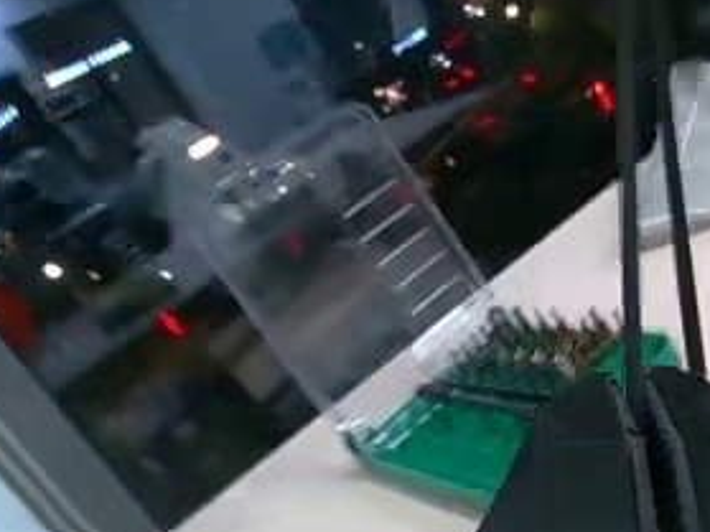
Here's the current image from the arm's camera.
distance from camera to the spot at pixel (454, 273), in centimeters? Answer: 52.0 cm.
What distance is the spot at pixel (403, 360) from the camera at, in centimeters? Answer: 50.7 cm.
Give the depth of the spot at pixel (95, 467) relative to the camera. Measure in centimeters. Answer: 75.1 cm.
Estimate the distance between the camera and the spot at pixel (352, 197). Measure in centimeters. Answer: 51.3 cm.
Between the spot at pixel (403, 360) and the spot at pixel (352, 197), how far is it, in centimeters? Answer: 8.5 cm.
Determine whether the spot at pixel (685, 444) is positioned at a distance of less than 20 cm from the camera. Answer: Yes.
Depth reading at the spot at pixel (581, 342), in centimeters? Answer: 43.0 cm.
